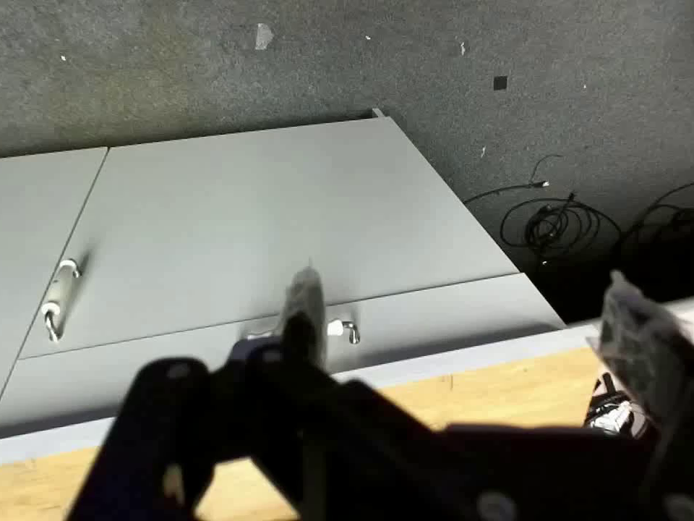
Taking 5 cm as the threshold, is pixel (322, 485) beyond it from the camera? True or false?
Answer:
true
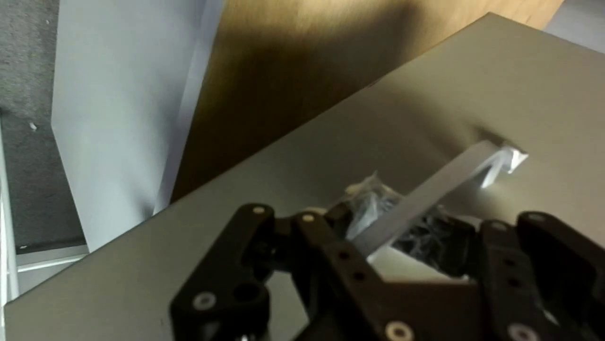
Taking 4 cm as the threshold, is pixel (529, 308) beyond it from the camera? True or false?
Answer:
true
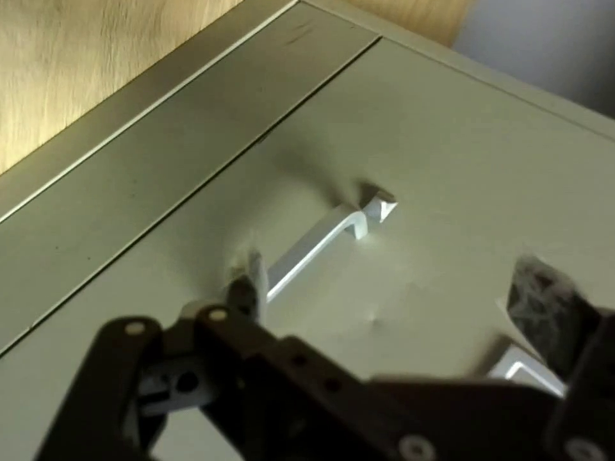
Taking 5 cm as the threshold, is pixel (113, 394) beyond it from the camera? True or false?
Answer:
true
